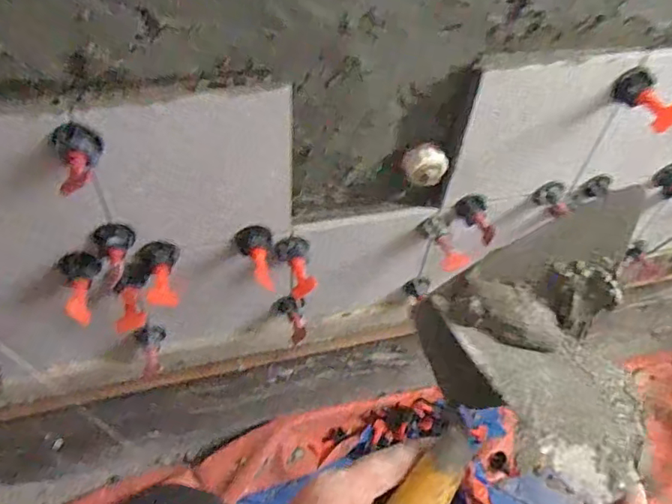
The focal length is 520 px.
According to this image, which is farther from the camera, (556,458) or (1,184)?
(1,184)

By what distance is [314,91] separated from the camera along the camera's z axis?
38.9 centimetres

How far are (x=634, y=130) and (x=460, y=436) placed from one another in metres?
0.371

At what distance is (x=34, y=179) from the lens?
0.376 metres

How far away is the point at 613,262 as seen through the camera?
12.24 inches

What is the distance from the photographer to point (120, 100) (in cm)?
34.4

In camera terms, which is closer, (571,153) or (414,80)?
(414,80)

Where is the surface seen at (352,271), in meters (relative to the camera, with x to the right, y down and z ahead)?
(0.018, 0.021, 0.553)

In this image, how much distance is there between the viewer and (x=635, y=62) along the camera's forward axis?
0.445 m

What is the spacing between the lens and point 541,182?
530 millimetres

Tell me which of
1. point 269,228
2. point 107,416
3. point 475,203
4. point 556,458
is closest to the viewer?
point 556,458

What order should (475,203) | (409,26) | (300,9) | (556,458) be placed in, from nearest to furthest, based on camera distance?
(556,458), (300,9), (409,26), (475,203)

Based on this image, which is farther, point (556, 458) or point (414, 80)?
point (414, 80)

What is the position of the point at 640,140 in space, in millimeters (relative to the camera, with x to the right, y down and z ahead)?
(301, -110, 516)

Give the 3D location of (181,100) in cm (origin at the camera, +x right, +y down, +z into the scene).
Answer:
(-10.8, -10.6, 35.9)

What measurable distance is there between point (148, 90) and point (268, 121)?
8.7cm

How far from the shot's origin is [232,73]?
0.359 meters

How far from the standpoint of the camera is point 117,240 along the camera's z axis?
1.363ft

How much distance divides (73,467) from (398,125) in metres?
0.737

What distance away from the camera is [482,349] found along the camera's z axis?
0.982 feet

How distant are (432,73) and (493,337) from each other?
22.1 cm

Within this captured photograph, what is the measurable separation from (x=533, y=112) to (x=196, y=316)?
0.373 m

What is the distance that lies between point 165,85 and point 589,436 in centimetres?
33.8
